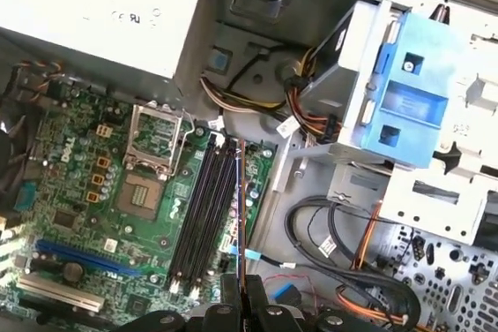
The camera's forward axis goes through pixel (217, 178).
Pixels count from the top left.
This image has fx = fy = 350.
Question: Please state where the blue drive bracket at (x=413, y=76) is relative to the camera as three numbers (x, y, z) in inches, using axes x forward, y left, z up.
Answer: [7.8, -4.4, 2.3]

